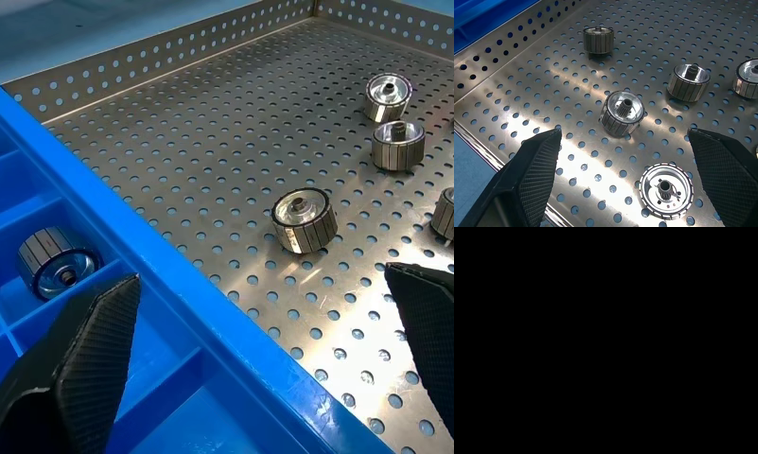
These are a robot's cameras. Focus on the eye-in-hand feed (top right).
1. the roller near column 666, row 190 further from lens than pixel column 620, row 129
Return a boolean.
False
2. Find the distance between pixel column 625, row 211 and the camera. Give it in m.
0.16 m.
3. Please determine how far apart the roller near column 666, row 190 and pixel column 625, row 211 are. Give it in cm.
4 cm.
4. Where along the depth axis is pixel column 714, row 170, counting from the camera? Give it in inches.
3 in.
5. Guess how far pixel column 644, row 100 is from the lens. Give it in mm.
215 mm.
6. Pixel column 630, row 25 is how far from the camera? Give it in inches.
11 in.
